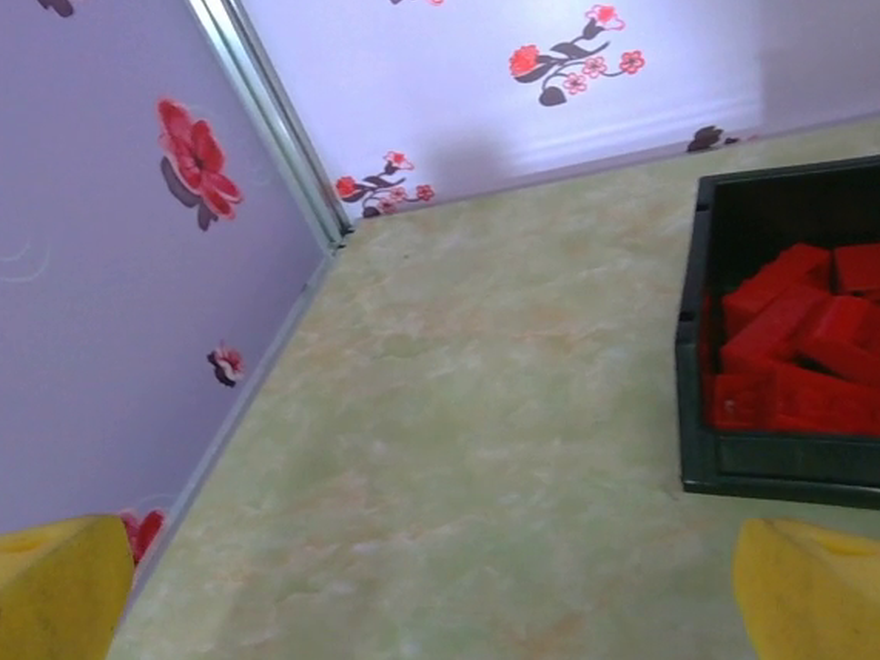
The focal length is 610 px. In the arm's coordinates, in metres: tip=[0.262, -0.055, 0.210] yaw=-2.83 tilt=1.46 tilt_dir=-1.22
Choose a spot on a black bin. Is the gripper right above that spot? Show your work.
Black bin: at (792, 468)
Going straight down, the gripper lands: below the picture
Gap right in the picture ≈ 0.104 m
Gap up in the picture ≈ 0.106 m
Picture right, in the arm's axes = (cos(yaw), sin(yaw)) = (cos(-2.83), sin(-2.83)) = (-0.952, -0.307)
Picture up, in the arm's axes = (-sin(yaw), cos(yaw)) = (0.307, -0.952)
Move = gap right × picture right + gap up × picture up = 0.104 × (-0.952, -0.307) + 0.106 × (0.307, -0.952) = (-0.066, -0.133) m
Goal = tip + move = (0.262, -0.055) + (-0.066, -0.133) = (0.196, -0.188) m
Distance to move = √((-0.066)² + (-0.133)²) = 0.148 m
Lined up (within 0.02 m)? 0.148 ≥ 0.02, so no
